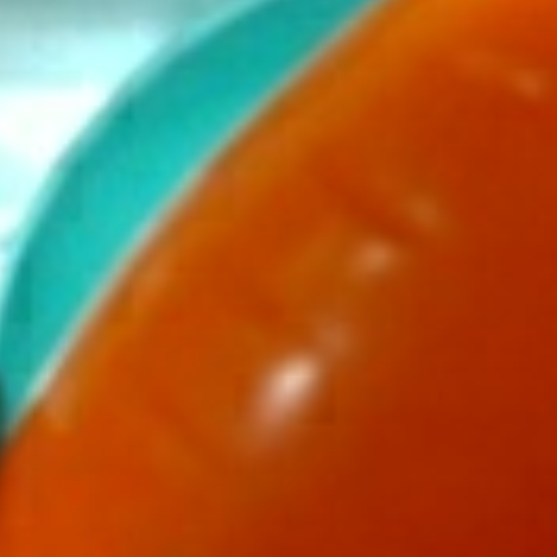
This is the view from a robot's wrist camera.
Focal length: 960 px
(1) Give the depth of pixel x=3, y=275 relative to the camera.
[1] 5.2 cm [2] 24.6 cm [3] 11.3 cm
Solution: 3
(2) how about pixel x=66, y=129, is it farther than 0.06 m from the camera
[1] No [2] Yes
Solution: 2
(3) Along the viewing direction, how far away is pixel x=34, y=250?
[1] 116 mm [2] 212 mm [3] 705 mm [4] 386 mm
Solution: 1
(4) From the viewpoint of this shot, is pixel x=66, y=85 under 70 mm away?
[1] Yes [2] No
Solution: 2
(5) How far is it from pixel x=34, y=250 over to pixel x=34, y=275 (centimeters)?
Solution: 0.4 cm
